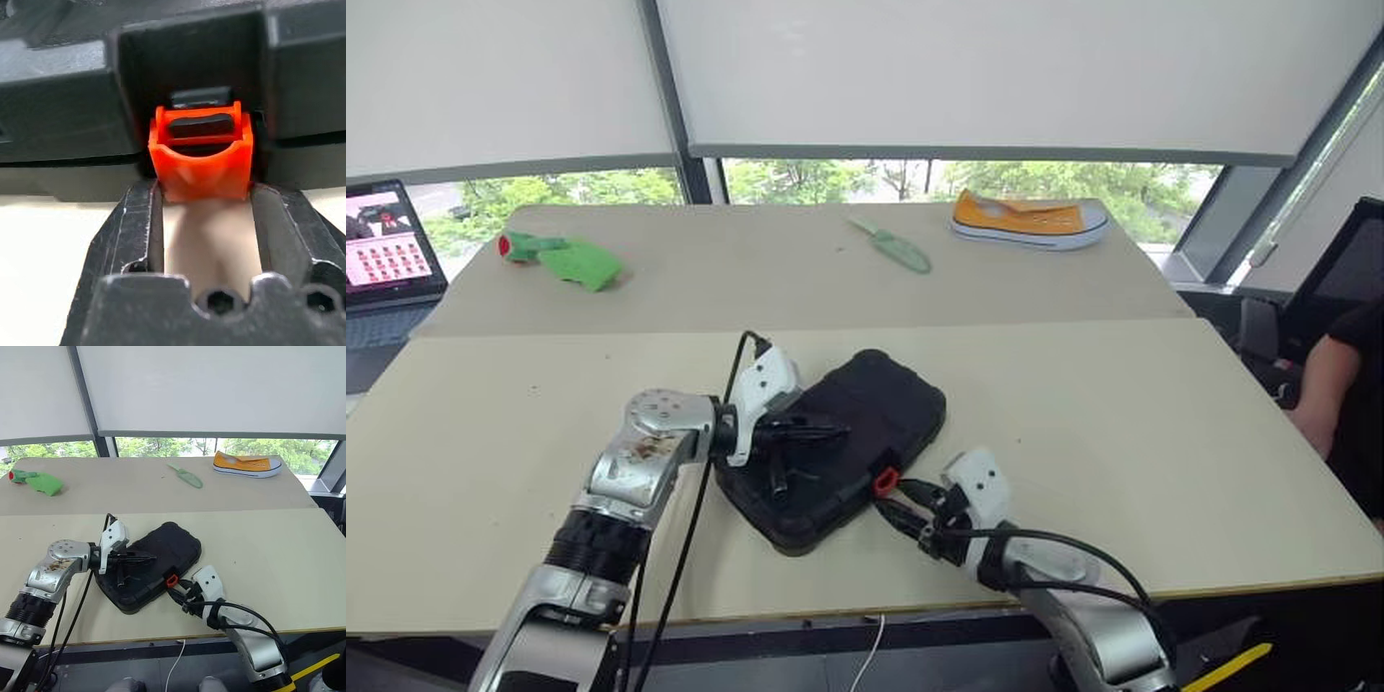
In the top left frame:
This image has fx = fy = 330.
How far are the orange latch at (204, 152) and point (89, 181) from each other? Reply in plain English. In the real scene, the orange latch at (204, 152) and point (89, 181) are separated by 4.1 centimetres, point to point.
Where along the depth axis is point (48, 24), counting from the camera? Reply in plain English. Point (48, 24) is at a depth of 9.2 centimetres.
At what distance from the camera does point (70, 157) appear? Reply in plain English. From where the picture was taken, point (70, 157) is about 9.9 centimetres away.
